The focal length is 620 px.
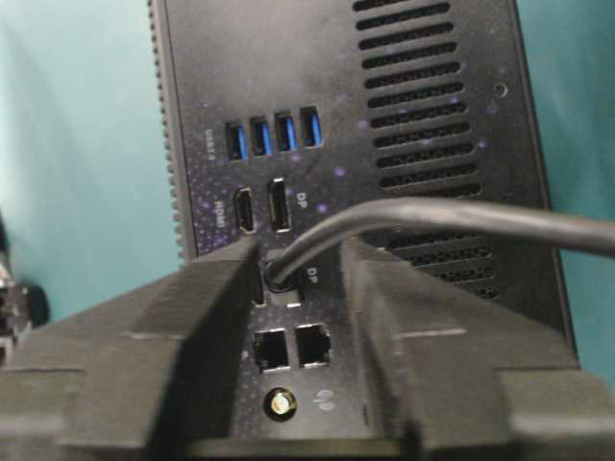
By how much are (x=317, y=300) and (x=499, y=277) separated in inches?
2.10

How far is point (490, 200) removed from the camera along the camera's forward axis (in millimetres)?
180

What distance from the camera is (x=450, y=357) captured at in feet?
0.287

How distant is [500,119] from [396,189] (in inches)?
1.42

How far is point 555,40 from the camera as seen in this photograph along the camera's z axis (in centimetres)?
33.6

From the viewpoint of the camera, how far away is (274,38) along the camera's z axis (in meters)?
0.190

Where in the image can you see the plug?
(480, 219)

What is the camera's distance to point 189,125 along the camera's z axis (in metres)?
0.192

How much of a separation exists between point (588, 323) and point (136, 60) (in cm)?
30.4

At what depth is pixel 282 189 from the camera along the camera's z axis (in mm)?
190

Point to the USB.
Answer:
(281, 272)

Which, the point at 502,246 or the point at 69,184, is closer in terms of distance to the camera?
the point at 502,246

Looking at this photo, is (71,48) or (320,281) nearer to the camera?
(320,281)

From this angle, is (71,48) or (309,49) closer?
(309,49)

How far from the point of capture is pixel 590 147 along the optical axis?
1.106 ft

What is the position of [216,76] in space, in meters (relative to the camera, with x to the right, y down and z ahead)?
(-0.027, -0.050, 0.192)

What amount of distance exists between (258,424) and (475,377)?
118 millimetres

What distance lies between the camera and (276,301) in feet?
0.611

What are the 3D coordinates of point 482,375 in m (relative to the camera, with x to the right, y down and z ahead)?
(0.024, 0.018, 0.084)
